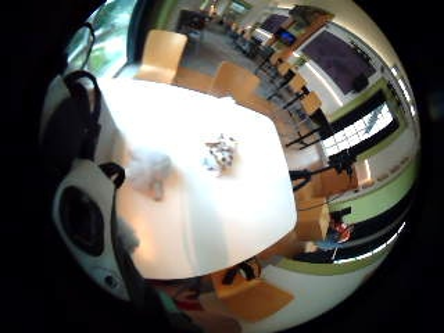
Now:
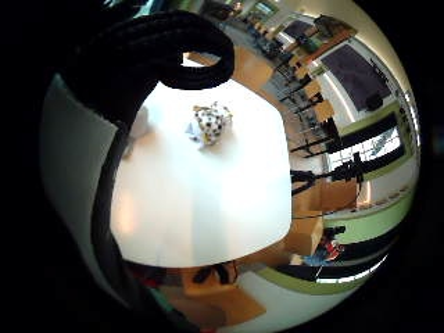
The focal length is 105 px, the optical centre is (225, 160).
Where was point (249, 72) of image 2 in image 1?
[239, 84]
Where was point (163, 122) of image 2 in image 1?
[181, 160]
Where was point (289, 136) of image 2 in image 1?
[282, 133]
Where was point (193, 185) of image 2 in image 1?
[218, 206]
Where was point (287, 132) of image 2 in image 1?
[280, 130]
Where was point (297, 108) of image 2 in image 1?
[285, 104]
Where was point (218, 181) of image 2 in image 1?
[235, 198]
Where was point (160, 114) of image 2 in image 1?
[176, 153]
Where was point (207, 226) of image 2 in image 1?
[234, 234]
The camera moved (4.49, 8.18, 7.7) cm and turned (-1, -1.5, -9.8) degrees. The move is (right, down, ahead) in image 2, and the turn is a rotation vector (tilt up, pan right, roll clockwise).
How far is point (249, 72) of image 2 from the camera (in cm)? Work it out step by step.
Match in image 1: (239, 84)
Lens distortion: too large to triangulate
Depth by eye ≈ 65.0 cm
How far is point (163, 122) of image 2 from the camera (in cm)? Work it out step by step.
Match in image 1: (181, 160)
Lens distortion: too large to triangulate
Depth by eye ≈ 27.3 cm
